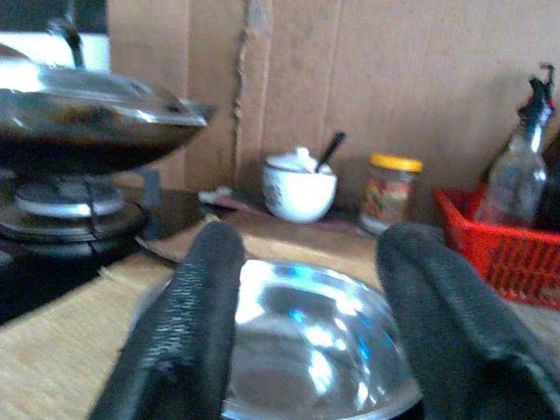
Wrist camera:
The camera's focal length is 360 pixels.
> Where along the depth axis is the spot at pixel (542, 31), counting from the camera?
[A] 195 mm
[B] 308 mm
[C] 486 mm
[C] 486 mm
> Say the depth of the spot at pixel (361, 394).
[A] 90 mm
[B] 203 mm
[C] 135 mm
[B] 203 mm
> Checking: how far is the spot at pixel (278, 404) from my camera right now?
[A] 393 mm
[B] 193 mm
[B] 193 mm
